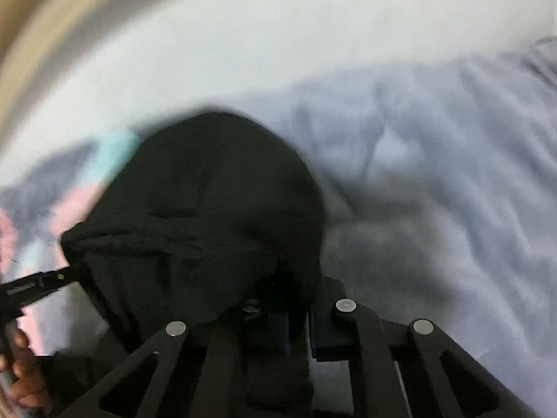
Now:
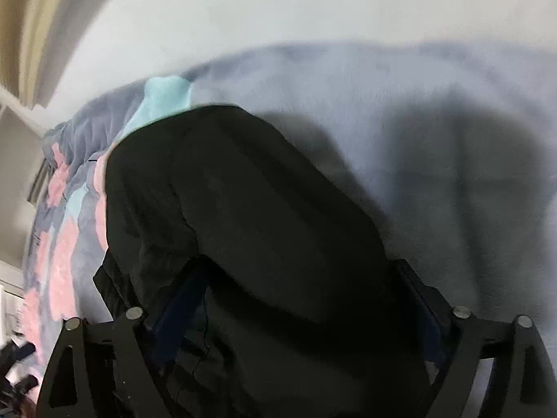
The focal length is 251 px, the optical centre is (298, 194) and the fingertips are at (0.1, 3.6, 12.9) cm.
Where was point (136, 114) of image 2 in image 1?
[88, 163]
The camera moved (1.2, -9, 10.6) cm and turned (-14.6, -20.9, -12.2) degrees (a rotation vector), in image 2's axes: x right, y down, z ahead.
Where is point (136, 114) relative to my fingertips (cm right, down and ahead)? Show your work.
Same point in image 1: (88, 163)
Lens distortion: too large to triangulate
Estimated depth ≈ 23.6 cm
Right of the camera ≈ -18.8 cm
Down from the camera ≈ -9.2 cm
Offset = (right, down, depth) − fingertips = (-18.8, -9.2, 23.6) − (0.1, 3.6, 12.9) = (-18.9, -12.8, 10.7) cm
Between the fingers? no
